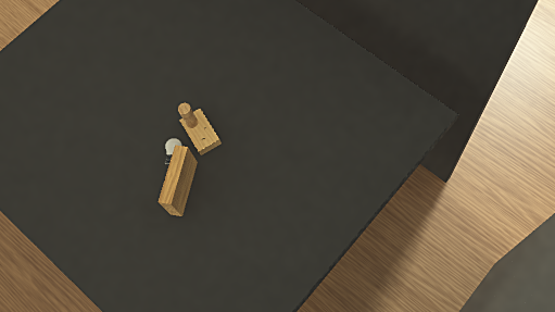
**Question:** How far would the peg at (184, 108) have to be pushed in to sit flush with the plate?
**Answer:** around 5.6 centimeters

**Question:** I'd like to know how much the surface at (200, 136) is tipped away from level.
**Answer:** around 2 degrees

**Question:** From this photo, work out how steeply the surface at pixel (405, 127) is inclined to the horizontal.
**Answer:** around 0 degrees

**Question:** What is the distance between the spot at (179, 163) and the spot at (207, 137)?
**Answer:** around 8.9 centimeters

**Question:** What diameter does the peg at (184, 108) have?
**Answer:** around 2.0 centimeters

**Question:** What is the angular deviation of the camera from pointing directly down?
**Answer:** around 22 degrees

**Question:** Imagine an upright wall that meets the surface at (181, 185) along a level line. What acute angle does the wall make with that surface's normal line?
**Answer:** around 89 degrees

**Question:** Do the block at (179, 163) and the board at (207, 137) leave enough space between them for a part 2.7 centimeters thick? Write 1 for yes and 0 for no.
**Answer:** 0

